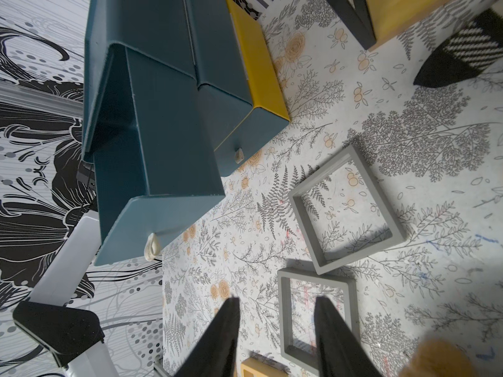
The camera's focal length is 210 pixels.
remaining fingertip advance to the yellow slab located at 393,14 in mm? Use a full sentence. Looking down the gripper's axis, the fingertips are behind the yellow slab located at 393,14 by 214 millimeters.
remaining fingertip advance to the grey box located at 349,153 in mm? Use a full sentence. Looking down the gripper's axis, the fingertips are behind the grey box located at 349,153 by 169 millimeters.
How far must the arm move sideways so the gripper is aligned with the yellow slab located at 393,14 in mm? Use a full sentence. The sideways correction needed to align the end effector with the yellow slab located at 393,14 is 122 millimeters to the right.
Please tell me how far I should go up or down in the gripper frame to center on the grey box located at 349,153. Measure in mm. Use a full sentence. The up/down offset of the grey box located at 349,153 from the tool axis, in the gripper's own frame, is 14 millimeters up.
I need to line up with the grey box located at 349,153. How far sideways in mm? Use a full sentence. Compared with the fingertips, the grey box located at 349,153 sits off to the side by 81 millimeters to the right.
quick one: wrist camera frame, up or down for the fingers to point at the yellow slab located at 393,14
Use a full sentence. For the jaws to point directly at the yellow slab located at 393,14, the camera frame direction is up.
